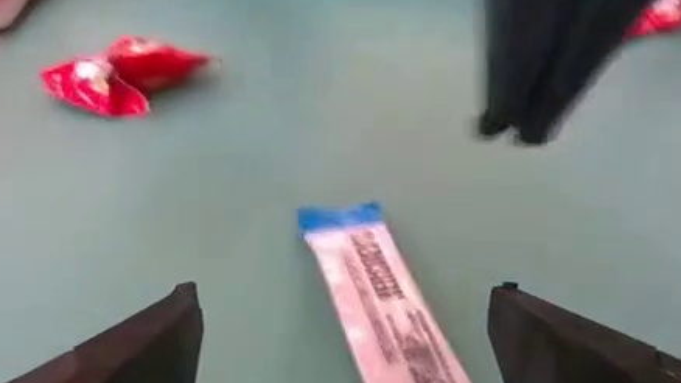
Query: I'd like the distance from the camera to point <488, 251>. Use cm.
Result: about 18.3 cm
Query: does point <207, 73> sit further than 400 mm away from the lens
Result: no
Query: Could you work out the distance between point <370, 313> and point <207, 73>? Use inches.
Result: about 6.5 in
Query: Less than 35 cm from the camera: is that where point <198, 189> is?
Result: yes
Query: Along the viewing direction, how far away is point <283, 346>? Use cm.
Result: about 14.6 cm
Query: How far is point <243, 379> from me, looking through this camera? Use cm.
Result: about 13.7 cm
